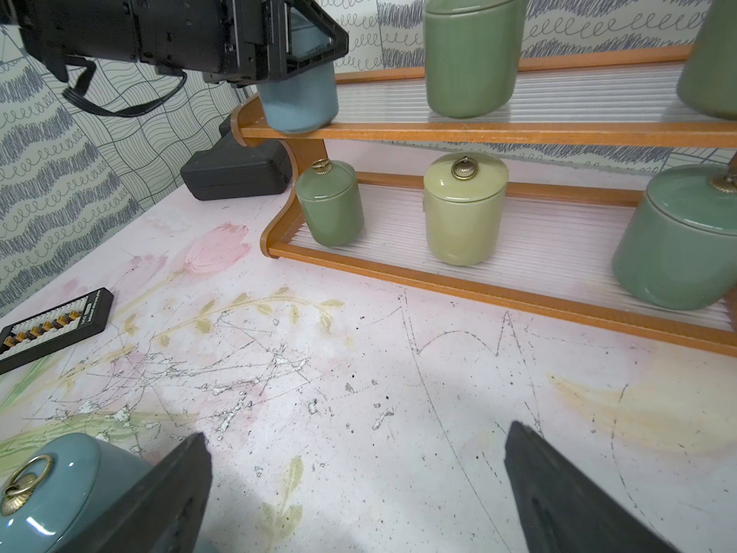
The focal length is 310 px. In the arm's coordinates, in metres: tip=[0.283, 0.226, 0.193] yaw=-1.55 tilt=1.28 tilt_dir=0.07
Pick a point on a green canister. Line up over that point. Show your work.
Green canister: at (330, 206)
Going straight down, the gripper lands at: (402, 543)
Offset right in the picture ≈ -0.047 m
Offset up in the picture ≈ 0.268 m
Picture right, in the arm's axes = (cos(yaw), sin(yaw)) = (cos(-1.55), sin(-1.55)) = (0.021, -1.000)
Picture up, in the arm's axes = (-sin(yaw), cos(yaw)) = (1.000, 0.021)
Move = offset right × picture right + offset up × picture up = -0.047 × (0.021, -1.000) + 0.268 × (1.000, 0.021) = (0.267, 0.053) m
Goal = tip + move = (0.283, 0.226) + (0.267, 0.053) = (0.550, 0.279) m
Length of the move = √(0.267² + 0.053²) = 0.272 m
Lined up to begin with (within 0.02 m)? 0.272 ≥ 0.02, so no
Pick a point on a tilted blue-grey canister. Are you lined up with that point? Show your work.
Tilted blue-grey canister: at (299, 95)
Going straight down, the gripper lands at: (402, 543)
Offset right in the picture ≈ -0.051 m
Offset up in the picture ≈ 0.276 m
Picture right, in the arm's axes = (cos(yaw), sin(yaw)) = (cos(-1.55), sin(-1.55)) = (0.021, -1.000)
Picture up, in the arm's axes = (-sin(yaw), cos(yaw)) = (1.000, 0.021)
Move = offset right × picture right + offset up × picture up = -0.051 × (0.021, -1.000) + 0.276 × (1.000, 0.021) = (0.275, 0.057) m
Goal = tip + move = (0.283, 0.226) + (0.275, 0.057) = (0.558, 0.283) m
Length of the move = √(0.275² + 0.057²) = 0.281 m
Lined up (within 0.02 m)? 0.281 ≥ 0.02, so no
